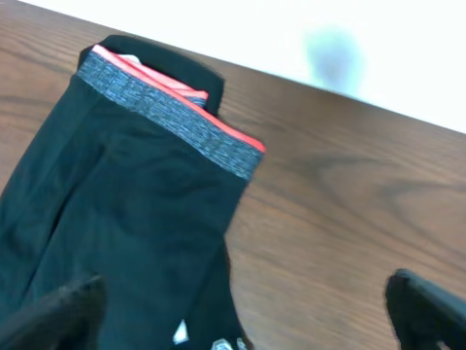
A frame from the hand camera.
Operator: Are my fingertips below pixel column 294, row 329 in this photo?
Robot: no
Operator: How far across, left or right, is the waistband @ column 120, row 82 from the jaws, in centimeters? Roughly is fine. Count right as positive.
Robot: -14
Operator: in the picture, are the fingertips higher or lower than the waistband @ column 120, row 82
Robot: lower
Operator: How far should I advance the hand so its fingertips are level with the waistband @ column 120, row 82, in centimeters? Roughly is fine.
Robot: 28
